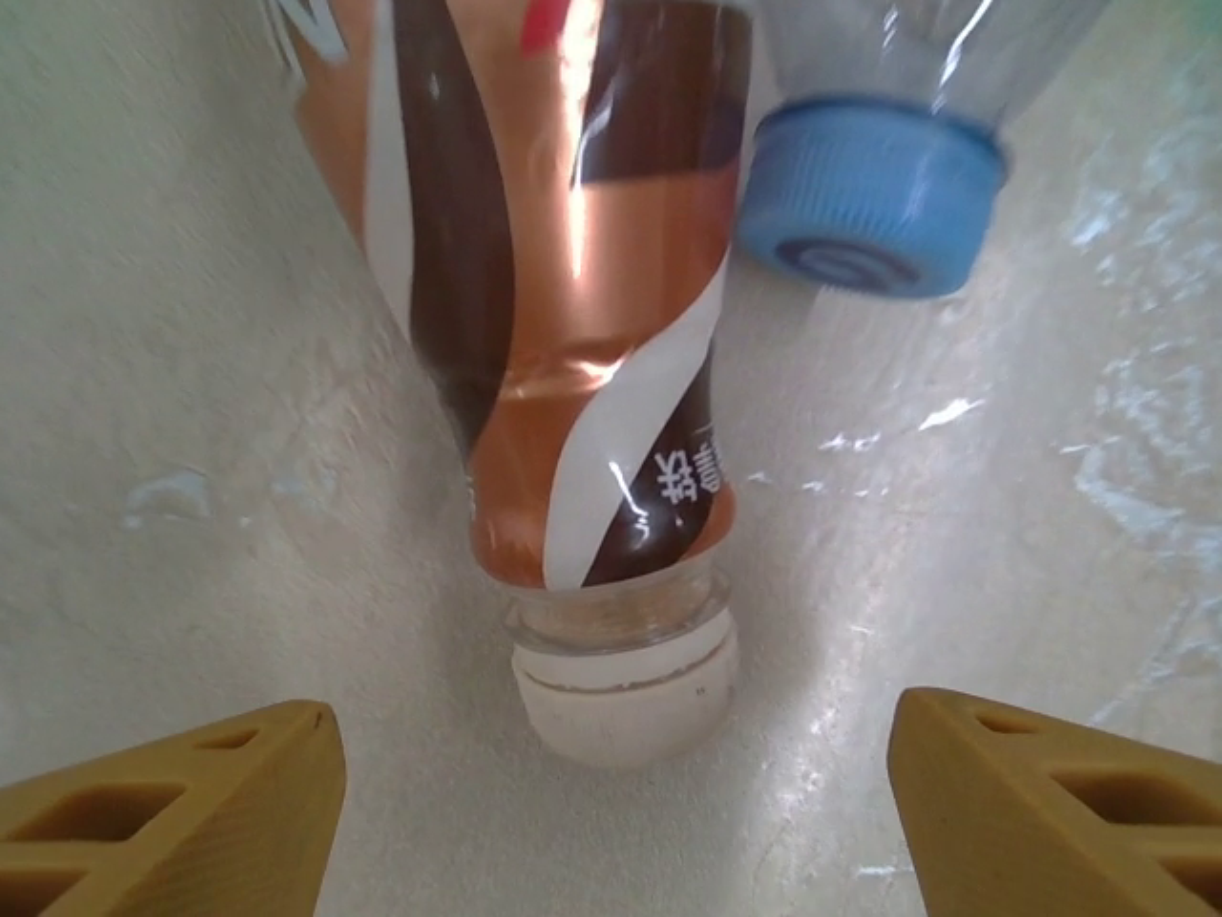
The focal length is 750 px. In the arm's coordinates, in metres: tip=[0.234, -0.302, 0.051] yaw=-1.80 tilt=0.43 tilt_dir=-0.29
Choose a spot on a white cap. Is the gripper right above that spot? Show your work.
White cap: at (623, 688)
Where the gripper would land: (609, 718)
Offset right in the image ≈ 0.001 m
Offset up in the image ≈ 0.004 m
Image right, in the arm's axes = (cos(yaw), sin(yaw)) = (cos(-1.80), sin(-1.80)) = (-0.227, -0.974)
Image up, in the arm's axes = (-sin(yaw), cos(yaw)) = (0.974, -0.227)
Move = offset right * image right + offset up * image up = 0.001 * (-0.227, -0.974) + 0.004 * (0.974, -0.227) = (0.004, -0.002) m
Target = tip + move = (0.234, -0.302) + (0.004, -0.002) = (0.238, -0.304) m
Distance to move = sqrt(0.004^2 + (-0.002)^2) = 0.004 m
Lined up (within 0.02 m)? 0.004 < 0.02, so yes
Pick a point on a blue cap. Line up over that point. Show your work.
Blue cap: at (871, 191)
Where the gripper would land: (609, 718)
Offset right in the image ≈ 0.031 m
Offset up in the image ≈ 0.067 m
Image right, in the arm's axes = (cos(yaw), sin(yaw)) = (cos(-1.80), sin(-1.80)) = (-0.227, -0.974)
Image up, in the arm's axes = (-sin(yaw), cos(yaw)) = (0.974, -0.227)
Move = offset right * image right + offset up * image up = 0.031 * (-0.227, -0.974) + 0.067 * (0.974, -0.227) = (0.058, -0.045) m
Target = tip + move = (0.234, -0.302) + (0.058, -0.045) = (0.292, -0.347) m
Distance to move = sqrt(0.058^2 + (-0.045)^2) = 0.073 m
Lined up to begin with (within 0.02 m)? 0.073 >= 0.02, so no
